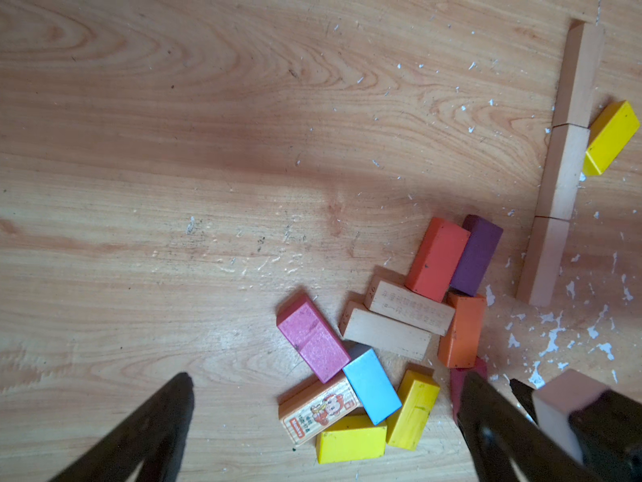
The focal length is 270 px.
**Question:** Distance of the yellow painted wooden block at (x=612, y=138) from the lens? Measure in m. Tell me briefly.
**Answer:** The range from the camera to the yellow painted wooden block at (x=612, y=138) is 0.235 metres.

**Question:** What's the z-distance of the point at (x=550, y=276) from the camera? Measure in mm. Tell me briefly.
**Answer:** From the lens, the point at (x=550, y=276) is about 244 millimetres away.

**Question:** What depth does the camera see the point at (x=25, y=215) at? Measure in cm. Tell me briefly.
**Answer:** The point at (x=25, y=215) is at a depth of 17.4 centimetres.

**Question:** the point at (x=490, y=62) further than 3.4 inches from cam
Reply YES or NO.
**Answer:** YES

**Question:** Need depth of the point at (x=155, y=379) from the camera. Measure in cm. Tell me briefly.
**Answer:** From where the picture was taken, the point at (x=155, y=379) is about 20.5 centimetres away.

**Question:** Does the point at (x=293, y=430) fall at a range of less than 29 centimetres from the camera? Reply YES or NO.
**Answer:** YES

